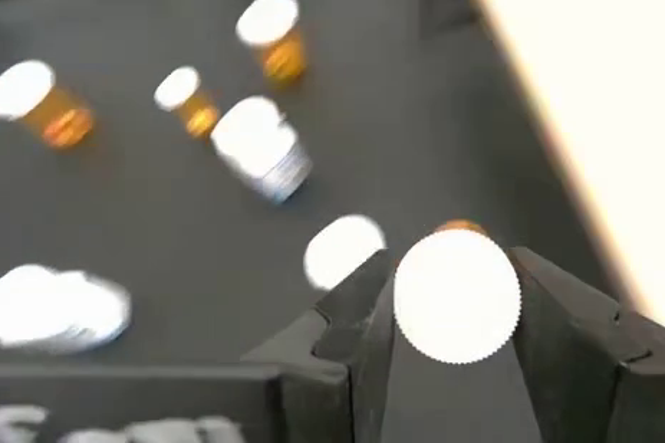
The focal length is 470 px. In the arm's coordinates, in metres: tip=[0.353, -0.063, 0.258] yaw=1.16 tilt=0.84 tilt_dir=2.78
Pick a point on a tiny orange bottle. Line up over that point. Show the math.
Tiny orange bottle: pixel (456, 295)
Where the gripper would land: (447, 264)
Gap right in the image: about 0.001 m
Gap up in the image: about -0.012 m
Image right, in the arm's axes = (cos(yaw), sin(yaw)) = (cos(1.16), sin(1.16)) = (0.399, 0.917)
Image up, in the arm's axes = (-sin(yaw), cos(yaw)) = (-0.917, 0.399)
Move = gap right * image right + gap up * image up = 0.001 * (0.399, 0.917) + (-0.012) * (-0.917, 0.399) = (0.011, -0.004) m
New position = tip + move = (0.353, -0.063) + (0.011, -0.004) = (0.364, -0.067) m
Length of the move = sqrt(0.011^2 + (-0.004)^2) = 0.012 m
Lined up already (within 0.02 m)? 0.012 < 0.02, so yes
